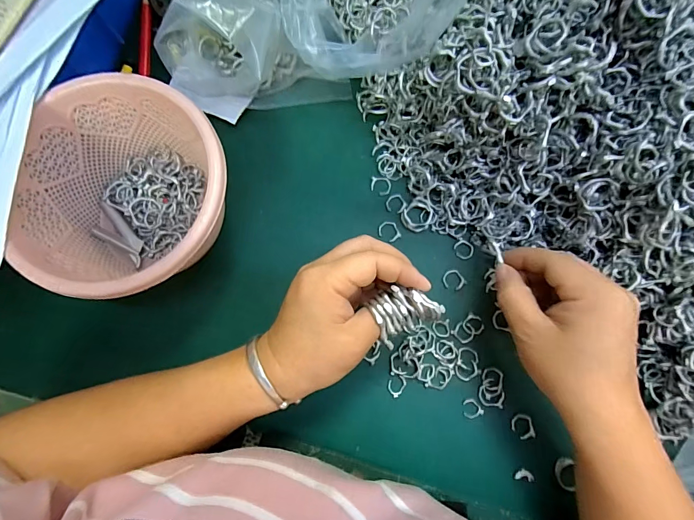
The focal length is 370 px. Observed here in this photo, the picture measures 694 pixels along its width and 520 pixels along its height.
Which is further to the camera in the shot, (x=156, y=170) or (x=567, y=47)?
(x=156, y=170)

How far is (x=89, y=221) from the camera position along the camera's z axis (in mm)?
305

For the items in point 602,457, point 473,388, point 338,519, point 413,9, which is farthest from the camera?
point 473,388

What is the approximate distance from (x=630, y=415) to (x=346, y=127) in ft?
0.974

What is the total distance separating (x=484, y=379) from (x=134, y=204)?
32.6 cm

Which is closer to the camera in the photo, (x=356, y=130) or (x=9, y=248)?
(x=9, y=248)

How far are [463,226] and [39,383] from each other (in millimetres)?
376

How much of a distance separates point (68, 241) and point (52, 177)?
48 mm

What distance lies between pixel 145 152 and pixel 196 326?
15.6 cm

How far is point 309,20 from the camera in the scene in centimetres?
27.9

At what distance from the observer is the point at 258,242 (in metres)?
0.323

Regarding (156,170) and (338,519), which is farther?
(156,170)

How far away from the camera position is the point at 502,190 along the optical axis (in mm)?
294

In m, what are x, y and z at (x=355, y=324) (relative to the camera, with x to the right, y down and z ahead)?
(0.005, 0.039, 0.224)

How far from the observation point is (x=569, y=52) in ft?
0.760

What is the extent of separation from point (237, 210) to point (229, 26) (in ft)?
0.456

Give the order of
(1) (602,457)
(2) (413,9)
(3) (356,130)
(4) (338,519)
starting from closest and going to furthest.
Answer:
(4) (338,519) < (1) (602,457) < (2) (413,9) < (3) (356,130)

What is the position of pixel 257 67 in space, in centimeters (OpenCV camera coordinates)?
(-6.4, -13.8, 26.2)

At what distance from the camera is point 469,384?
30.0 centimetres

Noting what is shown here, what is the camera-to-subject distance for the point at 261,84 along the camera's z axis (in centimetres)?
33.8

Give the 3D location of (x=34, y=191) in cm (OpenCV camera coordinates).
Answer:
(-22.2, -4.9, 26.1)

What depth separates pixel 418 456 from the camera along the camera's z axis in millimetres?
291

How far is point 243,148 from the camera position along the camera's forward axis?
336mm
